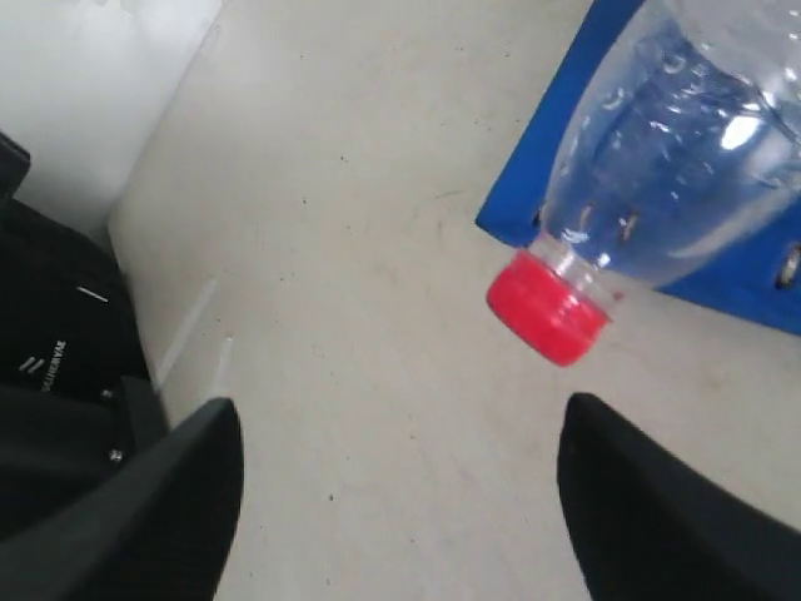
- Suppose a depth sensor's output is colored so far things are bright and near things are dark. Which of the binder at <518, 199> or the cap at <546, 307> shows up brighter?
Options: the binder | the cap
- the binder
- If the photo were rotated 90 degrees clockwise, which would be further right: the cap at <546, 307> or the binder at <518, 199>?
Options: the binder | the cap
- the binder
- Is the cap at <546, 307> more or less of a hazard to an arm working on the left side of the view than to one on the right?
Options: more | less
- less
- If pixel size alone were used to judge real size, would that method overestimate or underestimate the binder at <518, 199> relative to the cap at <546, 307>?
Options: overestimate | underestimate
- underestimate
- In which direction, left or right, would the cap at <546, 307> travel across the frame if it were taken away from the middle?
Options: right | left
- right
